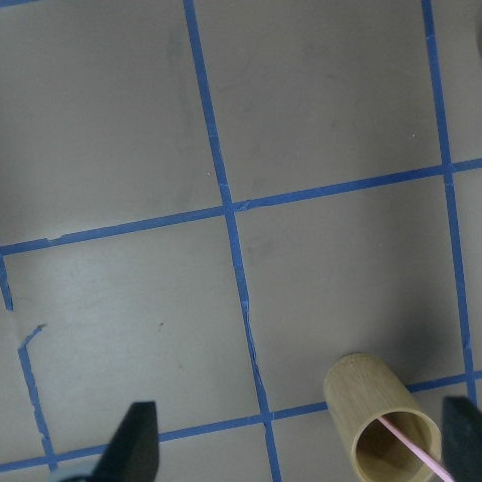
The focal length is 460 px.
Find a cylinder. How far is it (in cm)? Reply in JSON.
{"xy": [364, 392], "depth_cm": 44.1}
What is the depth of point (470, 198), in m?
0.506
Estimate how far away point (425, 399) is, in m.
0.536
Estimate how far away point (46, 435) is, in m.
0.516
